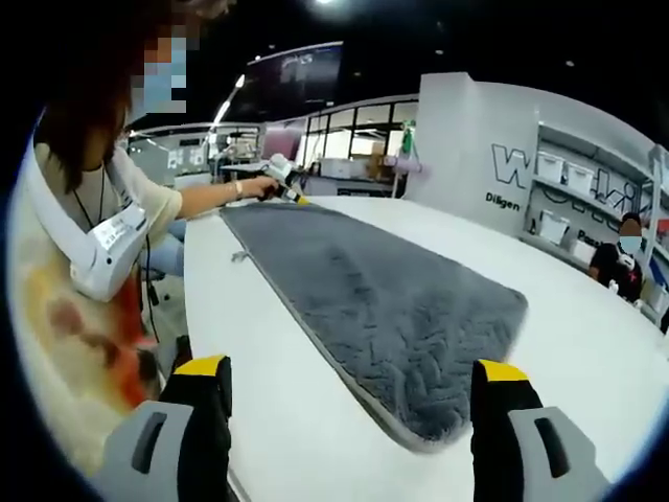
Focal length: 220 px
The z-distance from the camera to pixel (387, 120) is 3.653 metres.
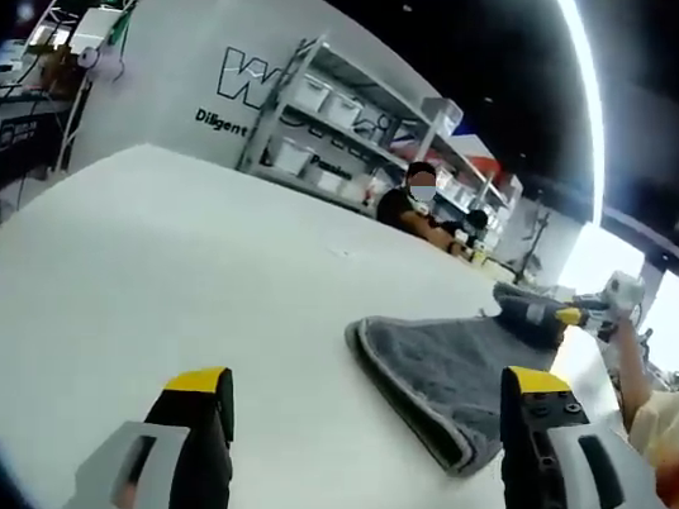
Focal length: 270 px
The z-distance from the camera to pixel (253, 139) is 2.247 metres.
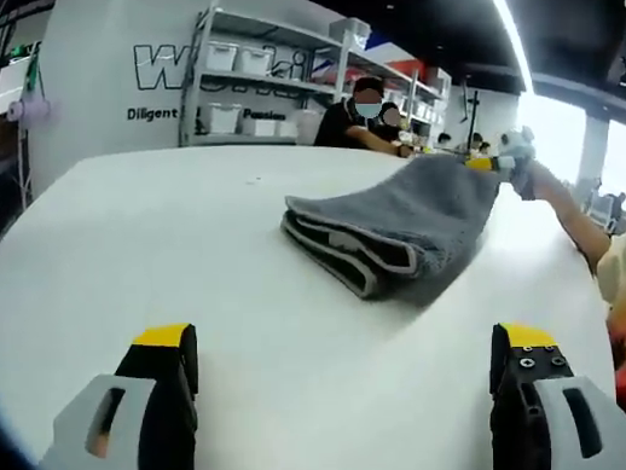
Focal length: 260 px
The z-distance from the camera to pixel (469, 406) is 0.094 metres.
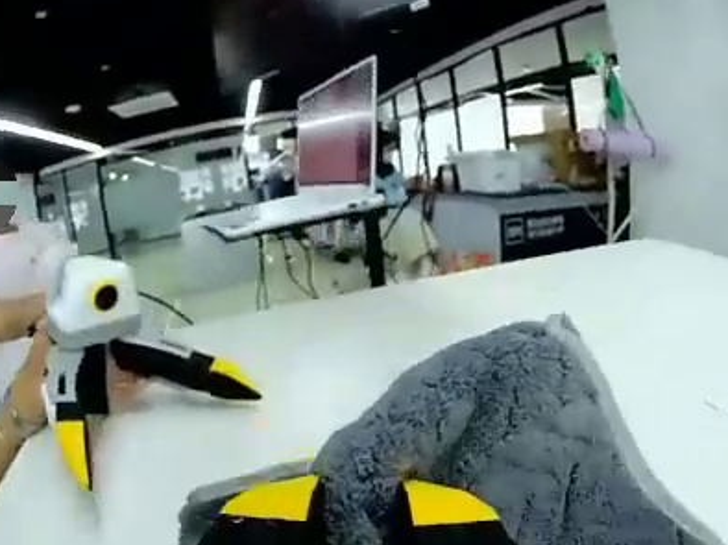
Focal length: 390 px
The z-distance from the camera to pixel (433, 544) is 0.070 metres.
